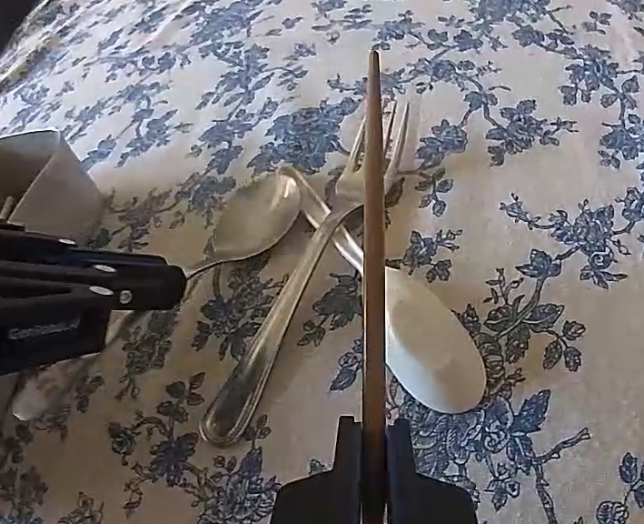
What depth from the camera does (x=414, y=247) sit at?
0.787ft

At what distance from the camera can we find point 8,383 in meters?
0.247

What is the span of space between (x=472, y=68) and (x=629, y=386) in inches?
8.47

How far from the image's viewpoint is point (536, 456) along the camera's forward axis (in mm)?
171

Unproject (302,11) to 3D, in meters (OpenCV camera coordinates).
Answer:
(-0.018, -0.202, 0.420)

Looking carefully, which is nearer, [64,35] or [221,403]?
[221,403]

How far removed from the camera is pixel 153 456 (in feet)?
0.684

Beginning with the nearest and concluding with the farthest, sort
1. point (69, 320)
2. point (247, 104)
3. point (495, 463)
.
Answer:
point (69, 320) → point (495, 463) → point (247, 104)

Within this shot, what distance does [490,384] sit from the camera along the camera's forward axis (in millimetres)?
192

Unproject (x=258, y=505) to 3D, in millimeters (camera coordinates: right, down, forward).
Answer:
(-24, 86, 186)

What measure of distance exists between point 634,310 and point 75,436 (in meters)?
0.241

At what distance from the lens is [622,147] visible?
248 mm

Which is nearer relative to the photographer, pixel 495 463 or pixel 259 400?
pixel 495 463

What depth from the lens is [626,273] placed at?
20.4 centimetres

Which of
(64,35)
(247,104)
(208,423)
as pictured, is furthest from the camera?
(64,35)

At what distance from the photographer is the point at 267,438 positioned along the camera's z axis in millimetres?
201

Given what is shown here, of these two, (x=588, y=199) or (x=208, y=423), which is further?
(x=588, y=199)

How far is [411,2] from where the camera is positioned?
0.391 m

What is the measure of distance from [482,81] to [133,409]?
25.4cm

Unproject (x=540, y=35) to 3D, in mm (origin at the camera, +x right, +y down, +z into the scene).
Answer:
(138, -148, 321)

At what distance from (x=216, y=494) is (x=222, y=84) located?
278 millimetres

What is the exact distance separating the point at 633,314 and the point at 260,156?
0.686 feet

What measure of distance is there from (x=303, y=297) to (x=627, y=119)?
7.60 inches
